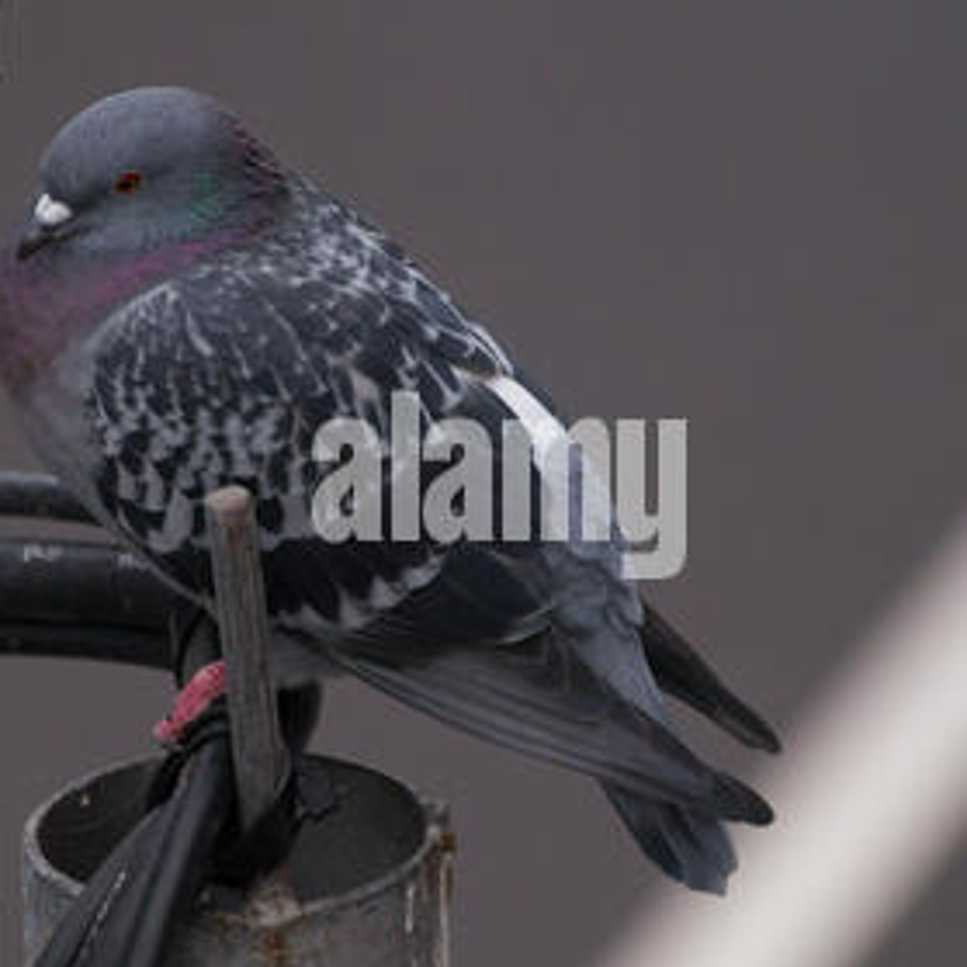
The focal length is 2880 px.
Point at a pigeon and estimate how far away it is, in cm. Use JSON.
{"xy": [244, 386], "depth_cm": 86.1}
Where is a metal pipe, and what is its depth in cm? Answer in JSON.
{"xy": [272, 927], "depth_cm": 69.5}
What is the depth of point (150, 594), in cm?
83.9
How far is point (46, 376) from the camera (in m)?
0.894
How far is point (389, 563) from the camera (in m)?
0.867
